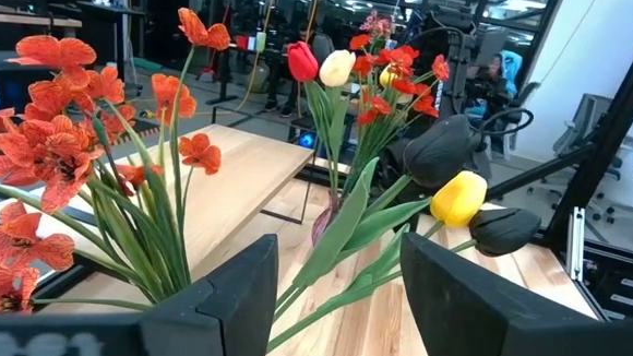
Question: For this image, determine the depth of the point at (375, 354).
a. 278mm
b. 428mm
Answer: b

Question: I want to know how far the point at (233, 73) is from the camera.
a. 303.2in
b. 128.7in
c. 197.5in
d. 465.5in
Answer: c

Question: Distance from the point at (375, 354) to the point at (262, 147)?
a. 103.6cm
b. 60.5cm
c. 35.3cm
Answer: c

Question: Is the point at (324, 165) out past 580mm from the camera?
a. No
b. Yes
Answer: b

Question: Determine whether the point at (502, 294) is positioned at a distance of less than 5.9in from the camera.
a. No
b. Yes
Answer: b

